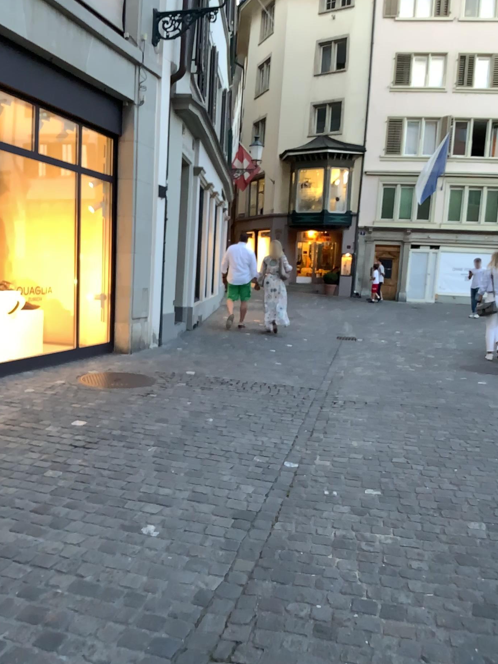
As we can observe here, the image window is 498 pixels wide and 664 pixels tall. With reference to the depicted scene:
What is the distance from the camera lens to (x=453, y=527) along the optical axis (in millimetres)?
2860

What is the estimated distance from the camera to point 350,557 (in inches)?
100

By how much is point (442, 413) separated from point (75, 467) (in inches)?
122

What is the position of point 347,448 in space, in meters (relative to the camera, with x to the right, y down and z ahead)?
(0.69, 0.82, 4.06)

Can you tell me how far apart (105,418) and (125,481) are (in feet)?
3.98

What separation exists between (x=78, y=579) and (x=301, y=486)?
1.44 meters

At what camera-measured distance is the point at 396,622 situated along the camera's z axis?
2093 millimetres

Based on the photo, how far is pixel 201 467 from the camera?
3553 millimetres

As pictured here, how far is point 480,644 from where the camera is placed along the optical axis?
1.99 m

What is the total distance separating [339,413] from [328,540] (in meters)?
2.33

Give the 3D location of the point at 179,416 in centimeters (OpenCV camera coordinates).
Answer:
(-56, 68, 463)

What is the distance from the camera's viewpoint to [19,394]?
4.89 meters

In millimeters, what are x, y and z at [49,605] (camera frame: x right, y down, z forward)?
(-723, 993, 2100)

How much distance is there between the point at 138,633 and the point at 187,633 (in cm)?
17

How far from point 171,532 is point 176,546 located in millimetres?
129

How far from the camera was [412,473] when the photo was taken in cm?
360

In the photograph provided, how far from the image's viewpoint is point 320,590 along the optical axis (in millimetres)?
2289

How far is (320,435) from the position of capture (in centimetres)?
437
